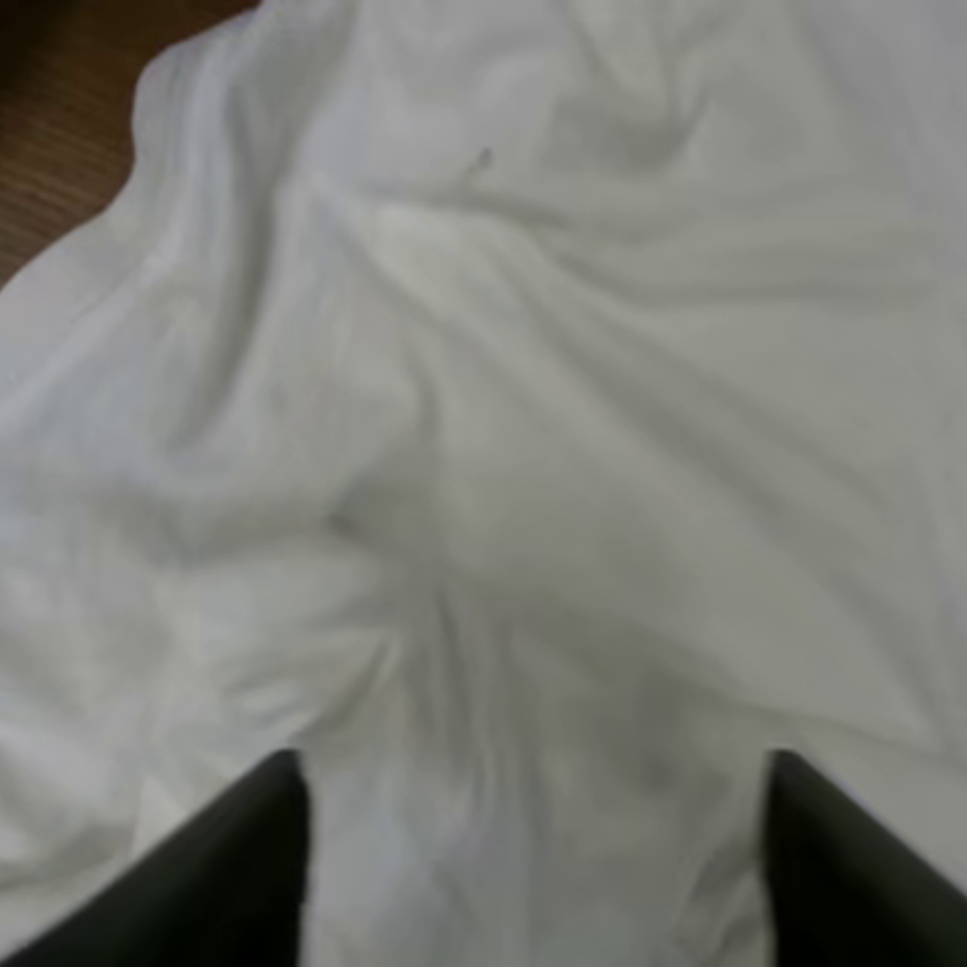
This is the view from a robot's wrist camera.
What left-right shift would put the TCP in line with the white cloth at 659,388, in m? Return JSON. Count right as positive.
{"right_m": 0.030}

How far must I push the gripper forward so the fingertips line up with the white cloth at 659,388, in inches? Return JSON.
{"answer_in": 5.5}

